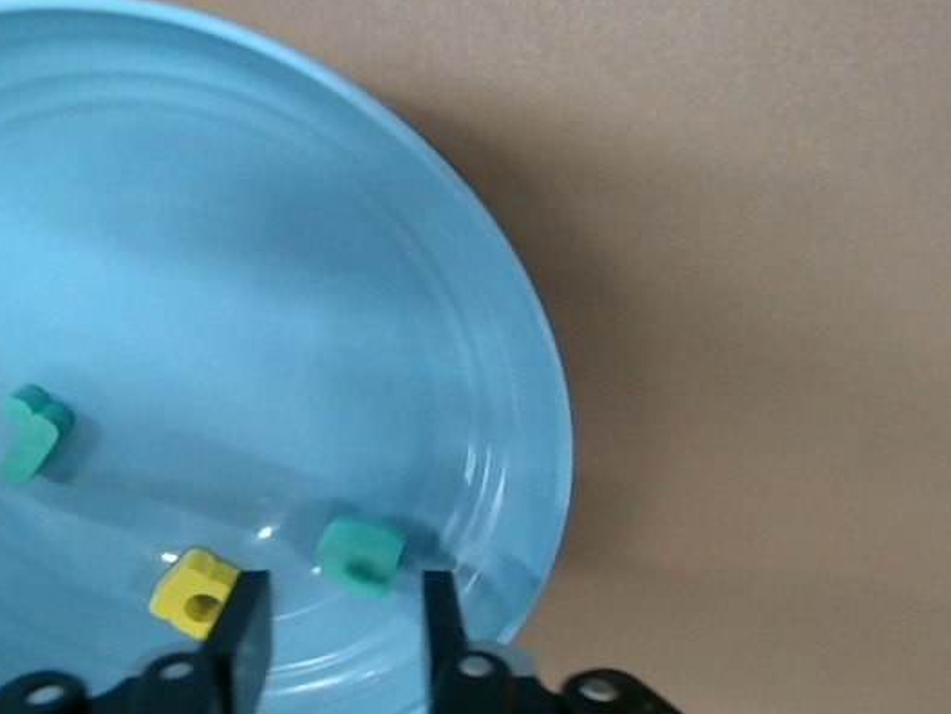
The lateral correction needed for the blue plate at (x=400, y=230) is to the right.
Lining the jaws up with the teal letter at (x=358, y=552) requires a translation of 0.003 m right and 0.007 m up.
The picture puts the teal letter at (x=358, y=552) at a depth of 0.182 m.
